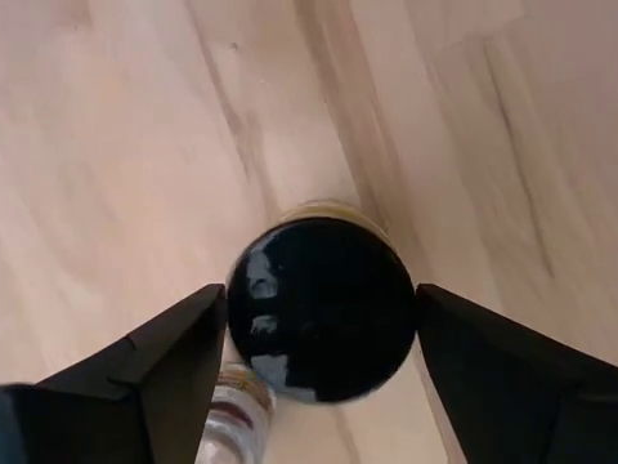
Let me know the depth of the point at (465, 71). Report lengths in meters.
Approx. 0.193 m.
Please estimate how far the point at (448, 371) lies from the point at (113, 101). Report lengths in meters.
Approx. 0.193 m.
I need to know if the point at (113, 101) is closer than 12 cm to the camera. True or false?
False.
